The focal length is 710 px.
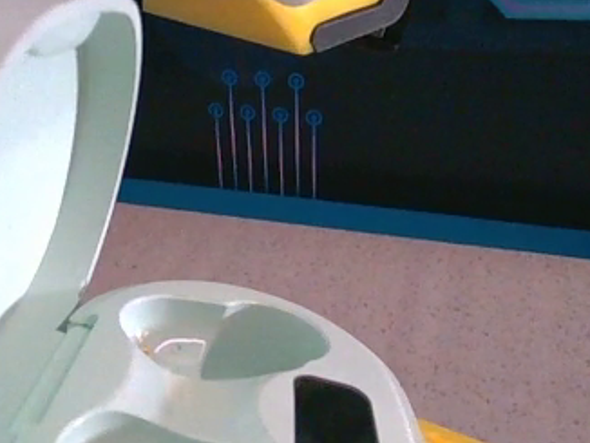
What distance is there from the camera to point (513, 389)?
1.721 feet

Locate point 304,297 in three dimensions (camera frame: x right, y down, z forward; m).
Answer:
(0.007, 0.066, 0.622)

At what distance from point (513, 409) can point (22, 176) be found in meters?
0.49

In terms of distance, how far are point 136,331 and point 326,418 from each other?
2.5 cm

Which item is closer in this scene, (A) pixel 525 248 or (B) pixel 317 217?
(A) pixel 525 248

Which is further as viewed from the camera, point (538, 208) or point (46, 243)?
point (538, 208)

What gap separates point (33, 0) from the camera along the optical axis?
5.2cm

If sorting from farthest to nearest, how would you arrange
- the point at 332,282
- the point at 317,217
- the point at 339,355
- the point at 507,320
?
the point at 317,217
the point at 332,282
the point at 507,320
the point at 339,355

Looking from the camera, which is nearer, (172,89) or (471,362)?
(471,362)

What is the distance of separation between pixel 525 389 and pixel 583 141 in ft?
0.87

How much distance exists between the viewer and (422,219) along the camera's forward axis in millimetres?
739

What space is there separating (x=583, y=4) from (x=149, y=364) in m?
0.64

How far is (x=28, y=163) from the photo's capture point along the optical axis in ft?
0.24

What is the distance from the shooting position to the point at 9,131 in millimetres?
69

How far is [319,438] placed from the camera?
65 mm

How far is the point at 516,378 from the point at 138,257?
353 millimetres

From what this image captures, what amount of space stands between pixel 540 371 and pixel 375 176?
0.917ft

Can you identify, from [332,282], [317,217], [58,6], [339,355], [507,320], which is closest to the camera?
[58,6]

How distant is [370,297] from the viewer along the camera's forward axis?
621 millimetres

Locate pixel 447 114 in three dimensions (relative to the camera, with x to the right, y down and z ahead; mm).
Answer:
(145, -104, 699)

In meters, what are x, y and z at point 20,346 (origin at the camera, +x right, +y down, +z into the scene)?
(-0.030, 0.014, 0.074)

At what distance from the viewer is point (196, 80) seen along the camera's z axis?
75.3 cm

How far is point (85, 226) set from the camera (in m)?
0.09
